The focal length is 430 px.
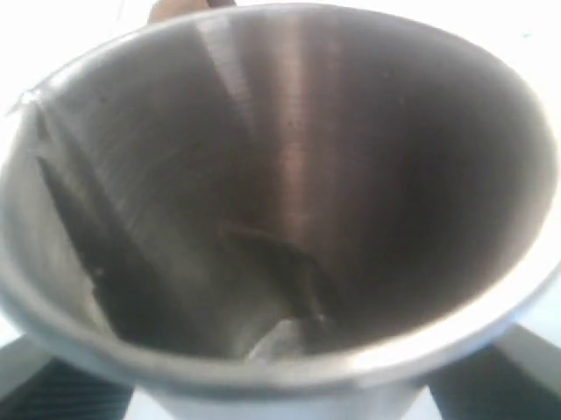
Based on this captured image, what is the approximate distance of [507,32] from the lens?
539 millimetres

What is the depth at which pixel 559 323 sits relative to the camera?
1.042ft

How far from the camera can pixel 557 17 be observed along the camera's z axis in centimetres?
53.0

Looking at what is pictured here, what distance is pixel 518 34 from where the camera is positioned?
53.5cm

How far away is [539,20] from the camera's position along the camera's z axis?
53.5cm

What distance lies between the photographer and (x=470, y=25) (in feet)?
1.802

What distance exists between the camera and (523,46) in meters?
0.527

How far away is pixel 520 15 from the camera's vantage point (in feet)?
1.781
